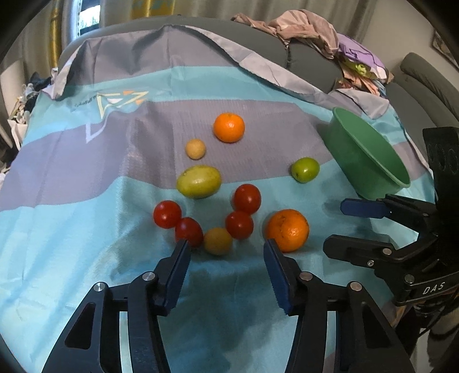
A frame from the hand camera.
Query: Give your best guess for how wide the yellow-green fruit at pixel [200, 182] is. [centimeters] No need to be exact. Leave out the unit.
Result: 5
Query: depth from camera for the yellow-green fruit at pixel [200, 182]
[centimeters] No need to be exact. Leave out the unit.
Result: 17
